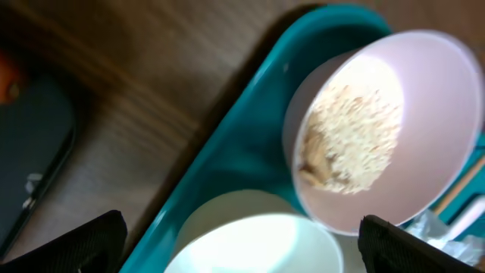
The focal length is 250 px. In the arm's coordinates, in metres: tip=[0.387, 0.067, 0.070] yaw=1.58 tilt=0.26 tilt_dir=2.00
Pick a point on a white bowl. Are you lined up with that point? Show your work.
White bowl: pixel (432, 63)
Spot straight below the gripper: (216, 153)
Gap right in the picture: about 0.122 m
Gap up in the picture: about 0.057 m
Picture right, in the arm's axes = (cos(yaw), sin(yaw)) = (cos(1.58), sin(1.58)) = (-0.009, 1.000)
Picture up, in the arm's axes = (-sin(yaw), cos(yaw)) = (-1.000, -0.009)
Move = gap right * picture right + gap up * picture up = 0.122 * (-0.009, 1.000) + 0.057 * (-1.000, -0.009) = (-0.058, 0.121) m
Target = tip + move = (0.387, 0.067) + (-0.058, 0.121) = (0.329, 0.188) m
Distance to move = sqrt((-0.058)^2 + 0.121^2) = 0.134 m
Lined up (within 0.02 m)? 0.134 >= 0.02, so no
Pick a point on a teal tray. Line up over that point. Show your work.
Teal tray: pixel (238, 163)
Spot straight below the gripper: (216, 153)
Gap right in the picture: about 0.016 m
Gap up in the picture: about -0.012 m
Picture right, in the arm's axes = (cos(yaw), sin(yaw)) = (cos(1.58), sin(1.58)) = (-0.009, 1.000)
Picture up, in the arm's axes = (-sin(yaw), cos(yaw)) = (-1.000, -0.009)
Move = gap right * picture right + gap up * picture up = 0.016 * (-0.009, 1.000) + (-0.012) * (-1.000, -0.009) = (0.012, 0.016) m
Target = tip + move = (0.387, 0.067) + (0.012, 0.016) = (0.399, 0.083) m
Distance to move = sqrt(0.012^2 + 0.016^2) = 0.02000 m
Lined up before the move (within 0.02 m)? 0.02000 >= 0.02, so no
